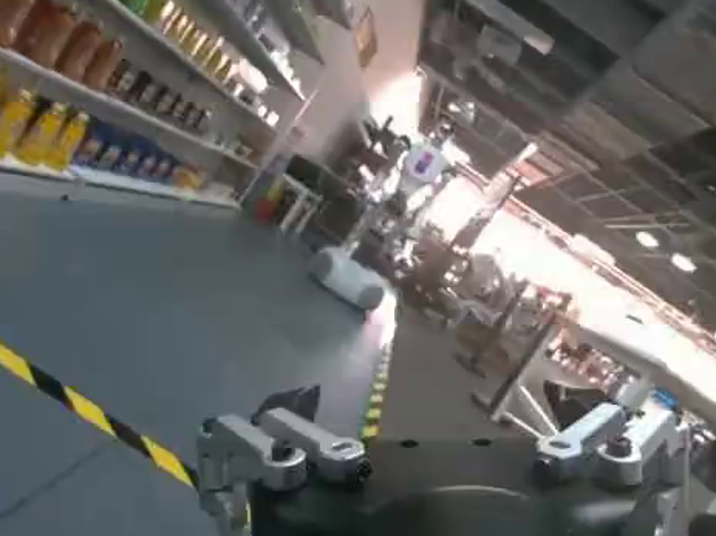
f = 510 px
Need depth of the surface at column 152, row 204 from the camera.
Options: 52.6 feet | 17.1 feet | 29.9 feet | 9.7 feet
9.7 feet

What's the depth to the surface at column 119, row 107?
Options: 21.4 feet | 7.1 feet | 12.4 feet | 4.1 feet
7.1 feet

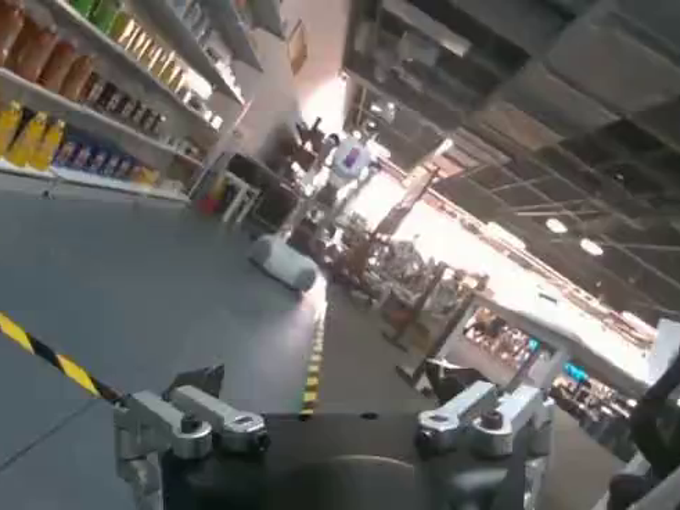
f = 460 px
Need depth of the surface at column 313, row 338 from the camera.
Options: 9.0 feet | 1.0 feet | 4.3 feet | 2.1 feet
9.0 feet

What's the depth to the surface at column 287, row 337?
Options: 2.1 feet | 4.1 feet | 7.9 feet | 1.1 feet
7.9 feet

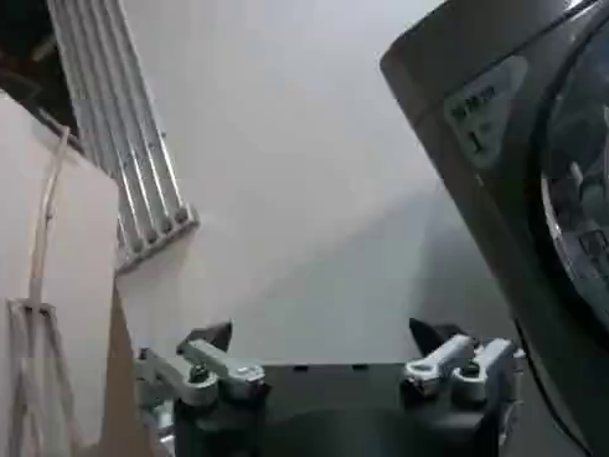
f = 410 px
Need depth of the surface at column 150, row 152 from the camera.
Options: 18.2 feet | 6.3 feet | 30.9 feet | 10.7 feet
6.3 feet

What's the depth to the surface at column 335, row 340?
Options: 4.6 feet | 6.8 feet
4.6 feet

